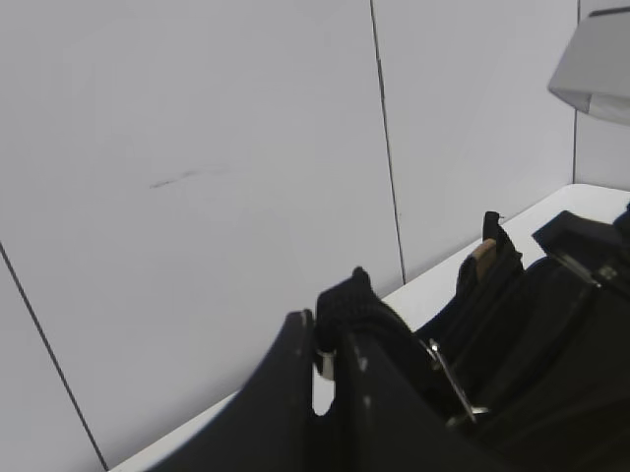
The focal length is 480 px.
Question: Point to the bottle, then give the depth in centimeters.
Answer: can't see any bottle

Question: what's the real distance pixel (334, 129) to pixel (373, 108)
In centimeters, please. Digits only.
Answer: 5.9

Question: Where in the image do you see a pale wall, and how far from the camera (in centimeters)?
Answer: (197, 147), 44.1 centimeters

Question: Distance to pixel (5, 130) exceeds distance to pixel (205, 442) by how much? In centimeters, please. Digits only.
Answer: 28.8

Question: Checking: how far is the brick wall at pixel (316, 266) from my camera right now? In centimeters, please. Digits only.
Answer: not in frame

